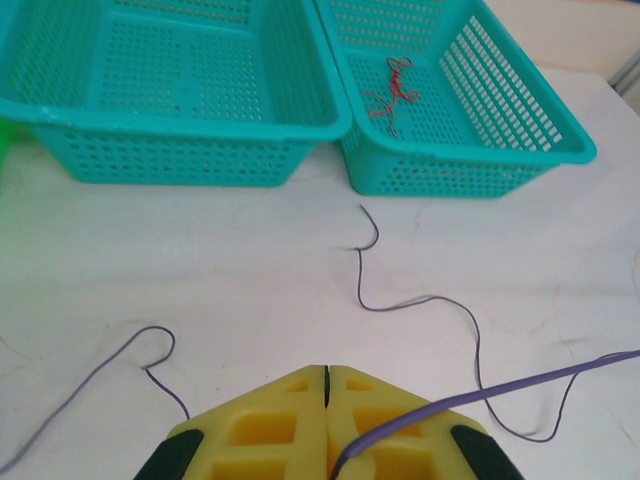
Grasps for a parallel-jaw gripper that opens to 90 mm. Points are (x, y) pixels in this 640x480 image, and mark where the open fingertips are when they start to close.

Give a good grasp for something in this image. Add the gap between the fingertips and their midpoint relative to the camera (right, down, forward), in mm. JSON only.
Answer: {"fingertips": [[503, 358], [533, 416]], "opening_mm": 26, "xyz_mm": [90, 67, 177]}

